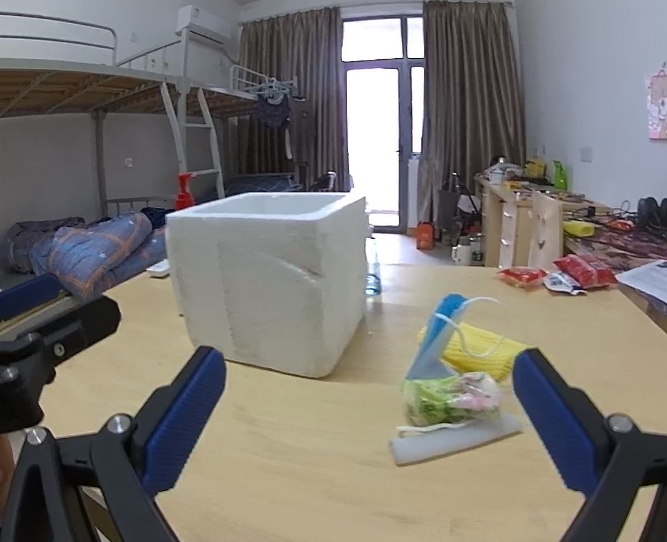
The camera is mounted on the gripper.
- dist the yellow sponge at (484,346) to the spot at pixel (313,21): 425 cm
- the blue face mask at (439,329) z-depth: 28 cm
- front-most of the yellow sponge at (484,346), the white strip at (456,439): the white strip
- measured depth of the spot at pixel (229,0): 327 cm
- closer to viewer the spot at pixel (481,324) vs the spot at pixel (494,242): the spot at pixel (481,324)
